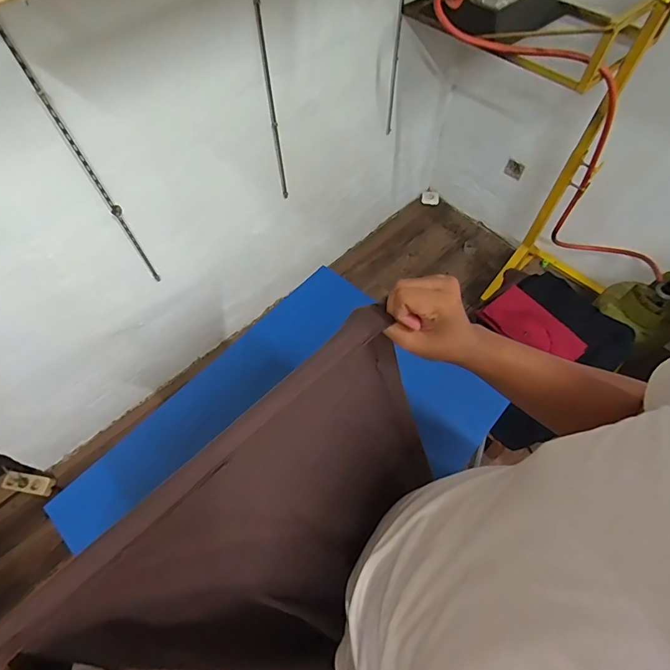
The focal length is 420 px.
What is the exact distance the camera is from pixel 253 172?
4.284 ft

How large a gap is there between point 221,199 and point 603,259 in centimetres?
148.1

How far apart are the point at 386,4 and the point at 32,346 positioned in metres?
1.371

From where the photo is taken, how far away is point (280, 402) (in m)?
0.399

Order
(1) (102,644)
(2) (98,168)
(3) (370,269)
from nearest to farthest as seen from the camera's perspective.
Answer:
(1) (102,644), (2) (98,168), (3) (370,269)

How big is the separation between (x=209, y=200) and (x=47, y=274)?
530 millimetres

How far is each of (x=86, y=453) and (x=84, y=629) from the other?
4.443ft

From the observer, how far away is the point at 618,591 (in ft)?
0.690

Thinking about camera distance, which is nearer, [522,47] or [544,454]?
[544,454]

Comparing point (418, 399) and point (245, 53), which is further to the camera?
point (245, 53)

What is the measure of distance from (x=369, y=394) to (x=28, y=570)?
4.909 ft

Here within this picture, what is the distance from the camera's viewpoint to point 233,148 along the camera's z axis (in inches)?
48.47

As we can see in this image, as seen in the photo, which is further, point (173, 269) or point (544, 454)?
point (173, 269)

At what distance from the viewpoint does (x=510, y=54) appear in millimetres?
1032

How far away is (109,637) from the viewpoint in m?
0.387

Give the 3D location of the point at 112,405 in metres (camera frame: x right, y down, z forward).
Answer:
(-0.824, 0.258, 1.543)

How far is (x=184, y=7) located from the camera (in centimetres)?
88.2

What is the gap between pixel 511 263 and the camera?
1.700 metres

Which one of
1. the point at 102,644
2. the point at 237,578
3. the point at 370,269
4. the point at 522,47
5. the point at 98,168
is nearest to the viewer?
the point at 102,644

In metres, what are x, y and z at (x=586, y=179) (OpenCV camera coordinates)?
(0.793, -0.493, 1.314)

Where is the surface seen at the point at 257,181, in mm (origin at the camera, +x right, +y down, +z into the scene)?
(-251, -497, 1332)

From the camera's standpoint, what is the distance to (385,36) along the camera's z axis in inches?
48.76

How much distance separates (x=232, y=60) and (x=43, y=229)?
0.610 m
